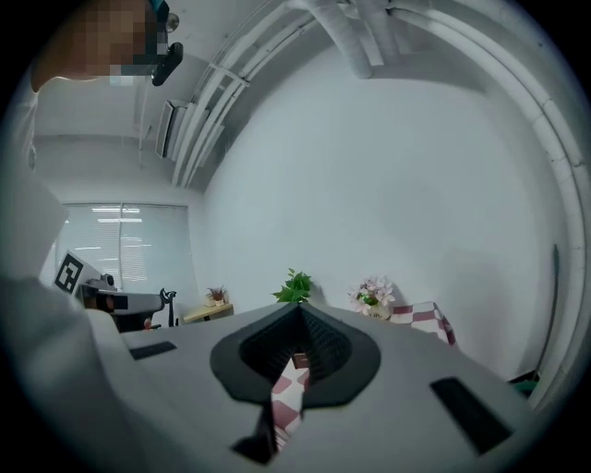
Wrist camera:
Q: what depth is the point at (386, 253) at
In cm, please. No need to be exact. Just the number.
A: 55
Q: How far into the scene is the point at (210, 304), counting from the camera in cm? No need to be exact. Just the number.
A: 153
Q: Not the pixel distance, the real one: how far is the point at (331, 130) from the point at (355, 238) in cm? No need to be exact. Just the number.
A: 62
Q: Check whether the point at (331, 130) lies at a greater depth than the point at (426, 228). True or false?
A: True
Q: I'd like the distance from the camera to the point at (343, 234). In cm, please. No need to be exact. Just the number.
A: 67
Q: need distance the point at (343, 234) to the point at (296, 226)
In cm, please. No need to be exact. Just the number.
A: 30
